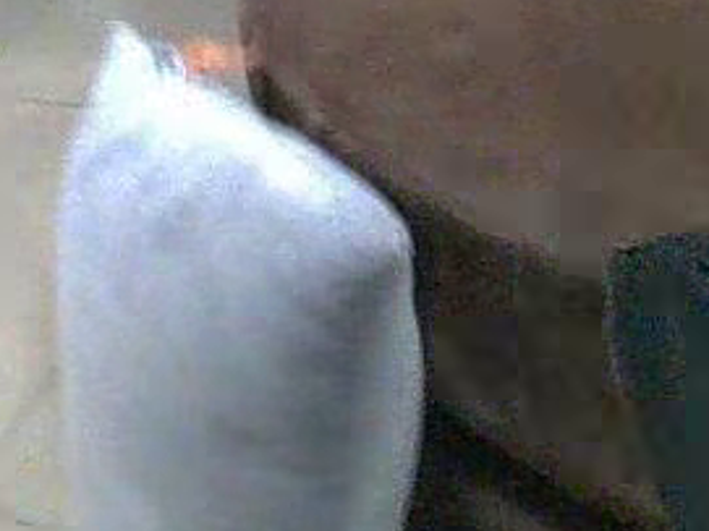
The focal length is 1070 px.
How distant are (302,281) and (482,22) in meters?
0.16

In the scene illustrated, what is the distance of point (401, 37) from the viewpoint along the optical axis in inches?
19.76

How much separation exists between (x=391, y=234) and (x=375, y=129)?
11.1 cm

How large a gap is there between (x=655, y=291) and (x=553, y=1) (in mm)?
403

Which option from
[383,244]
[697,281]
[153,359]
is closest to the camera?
[697,281]

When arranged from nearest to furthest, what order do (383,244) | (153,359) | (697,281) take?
(697,281) < (383,244) < (153,359)

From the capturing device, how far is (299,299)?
40.3 cm

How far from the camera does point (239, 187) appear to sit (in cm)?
43.3

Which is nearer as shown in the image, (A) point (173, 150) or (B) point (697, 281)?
(B) point (697, 281)

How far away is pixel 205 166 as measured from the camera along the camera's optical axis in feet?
1.48

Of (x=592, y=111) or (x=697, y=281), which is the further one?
(x=592, y=111)

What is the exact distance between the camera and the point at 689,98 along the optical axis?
42.6 cm

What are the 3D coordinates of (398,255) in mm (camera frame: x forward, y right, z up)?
(387, 15, 4)

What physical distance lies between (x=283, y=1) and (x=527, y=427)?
25.8 centimetres

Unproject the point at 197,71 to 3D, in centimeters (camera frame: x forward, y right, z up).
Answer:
(51.2, -7.6, 9.5)

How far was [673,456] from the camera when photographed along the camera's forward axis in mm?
99

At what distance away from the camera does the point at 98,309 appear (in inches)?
19.60

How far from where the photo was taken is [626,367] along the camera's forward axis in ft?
0.36

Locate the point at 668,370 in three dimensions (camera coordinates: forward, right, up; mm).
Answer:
(101, 28, -9)

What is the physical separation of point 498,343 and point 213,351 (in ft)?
0.43

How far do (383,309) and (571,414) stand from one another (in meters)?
0.14

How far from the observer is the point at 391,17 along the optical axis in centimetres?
51.6
